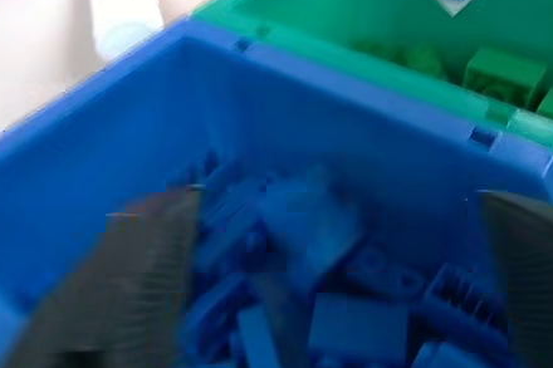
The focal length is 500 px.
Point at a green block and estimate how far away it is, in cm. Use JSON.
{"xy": [503, 77], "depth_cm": 23.8}
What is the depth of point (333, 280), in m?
0.191
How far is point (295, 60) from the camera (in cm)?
17.3
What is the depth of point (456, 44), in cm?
26.2
